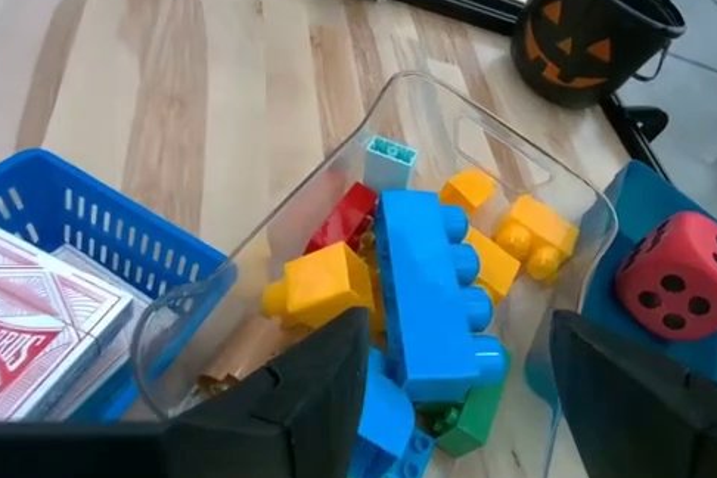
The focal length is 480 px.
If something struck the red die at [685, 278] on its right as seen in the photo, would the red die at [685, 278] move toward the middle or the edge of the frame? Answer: the middle
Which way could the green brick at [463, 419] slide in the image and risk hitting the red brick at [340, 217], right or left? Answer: left
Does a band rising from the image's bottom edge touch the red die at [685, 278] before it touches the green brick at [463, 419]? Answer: no
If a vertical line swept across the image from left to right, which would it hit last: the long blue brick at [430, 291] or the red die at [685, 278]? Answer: the red die
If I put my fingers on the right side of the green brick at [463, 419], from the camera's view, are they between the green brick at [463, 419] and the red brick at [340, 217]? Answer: no
